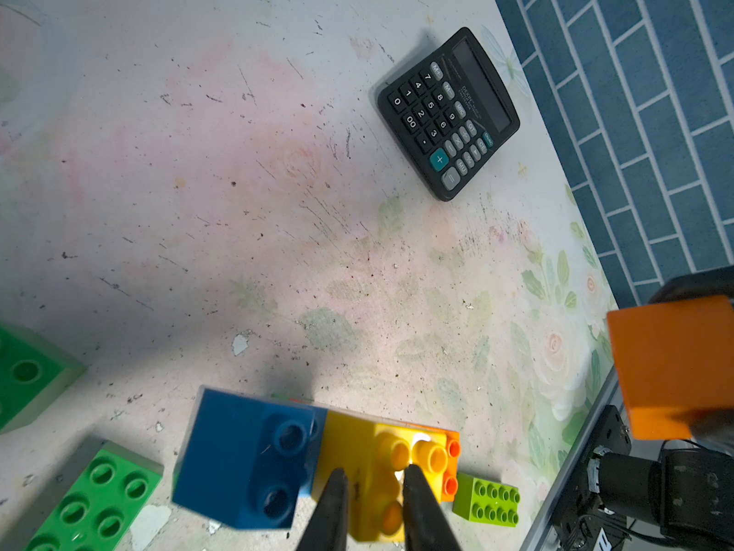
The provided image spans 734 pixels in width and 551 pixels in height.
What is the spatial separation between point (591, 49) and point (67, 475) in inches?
27.89

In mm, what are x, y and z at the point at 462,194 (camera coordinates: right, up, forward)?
(109, 84, 351)

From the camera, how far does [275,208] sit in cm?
23.7

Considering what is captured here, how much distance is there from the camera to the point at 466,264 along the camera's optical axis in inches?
13.02

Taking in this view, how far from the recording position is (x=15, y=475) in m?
0.14

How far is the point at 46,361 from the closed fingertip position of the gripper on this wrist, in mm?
143

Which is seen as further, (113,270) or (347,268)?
(347,268)

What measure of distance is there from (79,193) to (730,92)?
671mm

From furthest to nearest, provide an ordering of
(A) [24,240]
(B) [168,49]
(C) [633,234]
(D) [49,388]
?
(C) [633,234]
(B) [168,49]
(A) [24,240]
(D) [49,388]

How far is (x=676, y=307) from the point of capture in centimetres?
9.1

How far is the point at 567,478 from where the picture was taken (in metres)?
0.35

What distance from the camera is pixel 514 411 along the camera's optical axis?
12.74 inches

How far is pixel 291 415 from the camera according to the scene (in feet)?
0.30

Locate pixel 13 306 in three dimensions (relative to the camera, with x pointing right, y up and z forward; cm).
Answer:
(-17.5, -1.5, 15.7)

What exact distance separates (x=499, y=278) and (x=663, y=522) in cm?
27.2

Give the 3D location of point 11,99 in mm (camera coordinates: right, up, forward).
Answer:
(-189, 88, 176)

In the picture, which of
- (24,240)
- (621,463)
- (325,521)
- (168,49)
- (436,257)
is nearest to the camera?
(325,521)

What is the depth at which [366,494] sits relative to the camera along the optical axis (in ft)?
0.27

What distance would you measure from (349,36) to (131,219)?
252 mm

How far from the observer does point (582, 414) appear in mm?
390

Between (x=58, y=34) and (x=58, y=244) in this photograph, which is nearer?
(x=58, y=244)

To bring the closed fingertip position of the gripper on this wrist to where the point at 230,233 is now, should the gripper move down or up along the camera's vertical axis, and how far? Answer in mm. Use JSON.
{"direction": "up", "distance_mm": 83}

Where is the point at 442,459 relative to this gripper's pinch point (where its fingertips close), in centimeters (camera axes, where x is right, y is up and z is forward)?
(2.3, -0.1, 0.7)

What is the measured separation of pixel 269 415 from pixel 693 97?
618mm

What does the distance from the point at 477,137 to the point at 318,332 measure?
26.7cm

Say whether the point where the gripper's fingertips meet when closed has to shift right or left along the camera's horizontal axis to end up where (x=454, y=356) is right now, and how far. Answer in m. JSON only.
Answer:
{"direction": "right", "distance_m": 0.084}
